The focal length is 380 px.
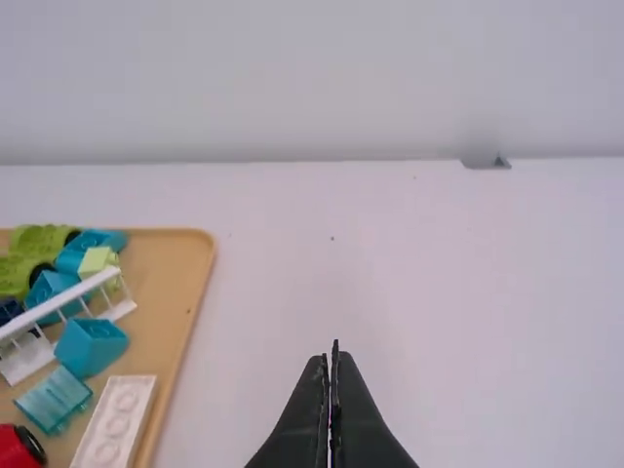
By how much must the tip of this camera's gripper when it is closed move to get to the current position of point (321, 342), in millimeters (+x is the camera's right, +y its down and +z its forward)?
(0, 49, 208)

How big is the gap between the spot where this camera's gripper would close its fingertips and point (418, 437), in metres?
0.19

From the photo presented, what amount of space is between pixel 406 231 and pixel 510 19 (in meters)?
0.31

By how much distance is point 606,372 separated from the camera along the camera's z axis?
11.07 inches

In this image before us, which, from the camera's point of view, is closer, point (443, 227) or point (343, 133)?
point (443, 227)

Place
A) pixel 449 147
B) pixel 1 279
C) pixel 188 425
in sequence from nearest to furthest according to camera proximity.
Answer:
pixel 188 425, pixel 1 279, pixel 449 147

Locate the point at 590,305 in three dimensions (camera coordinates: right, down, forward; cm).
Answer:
(23.8, 6.0, 33.2)

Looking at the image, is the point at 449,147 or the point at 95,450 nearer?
the point at 95,450

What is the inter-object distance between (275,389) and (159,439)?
0.261 feet

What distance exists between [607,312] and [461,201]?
191mm

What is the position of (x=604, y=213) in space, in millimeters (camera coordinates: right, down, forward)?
(334, -29, 444)

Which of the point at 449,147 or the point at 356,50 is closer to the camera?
the point at 356,50

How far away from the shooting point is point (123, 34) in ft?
1.52

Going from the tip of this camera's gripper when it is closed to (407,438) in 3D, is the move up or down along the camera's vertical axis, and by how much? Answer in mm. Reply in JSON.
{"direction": "down", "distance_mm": 96}

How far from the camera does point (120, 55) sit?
47.6 centimetres

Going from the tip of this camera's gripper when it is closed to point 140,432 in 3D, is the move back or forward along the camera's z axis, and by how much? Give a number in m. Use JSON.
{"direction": "forward", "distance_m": 0.139}

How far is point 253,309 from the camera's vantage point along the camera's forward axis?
32.8cm

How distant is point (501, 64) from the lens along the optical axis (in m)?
0.50

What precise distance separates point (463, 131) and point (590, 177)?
7.03 inches

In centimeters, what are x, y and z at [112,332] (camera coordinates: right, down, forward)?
(-15.8, 7.3, 28.8)

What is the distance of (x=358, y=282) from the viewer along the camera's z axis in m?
0.35

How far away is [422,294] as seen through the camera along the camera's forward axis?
1.123ft

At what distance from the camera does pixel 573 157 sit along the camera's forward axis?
1.922ft

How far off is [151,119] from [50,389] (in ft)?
1.28

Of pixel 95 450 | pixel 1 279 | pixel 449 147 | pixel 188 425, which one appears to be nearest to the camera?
pixel 95 450

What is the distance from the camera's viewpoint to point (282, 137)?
1.806ft

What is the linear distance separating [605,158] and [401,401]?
52.1cm
